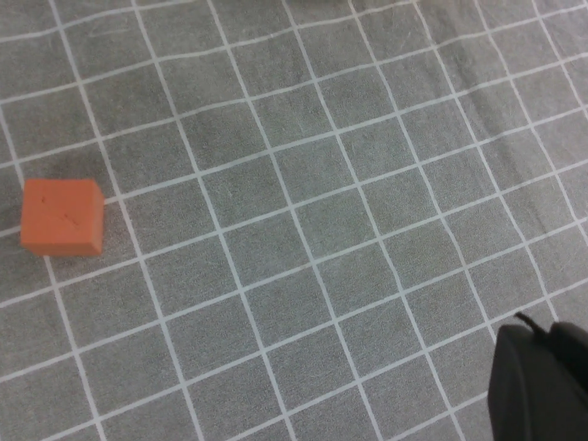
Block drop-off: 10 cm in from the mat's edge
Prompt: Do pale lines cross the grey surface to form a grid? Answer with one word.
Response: Yes

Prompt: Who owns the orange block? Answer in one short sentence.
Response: The photo can't show who owns the orange block.

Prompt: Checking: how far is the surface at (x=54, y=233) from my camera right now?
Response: approx. 11.8 inches

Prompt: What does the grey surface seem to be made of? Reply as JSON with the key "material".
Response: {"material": "fabric or a soft mat"}

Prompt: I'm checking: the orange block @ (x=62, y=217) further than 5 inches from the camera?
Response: yes

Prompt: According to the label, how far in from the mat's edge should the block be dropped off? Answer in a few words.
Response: 10 cm

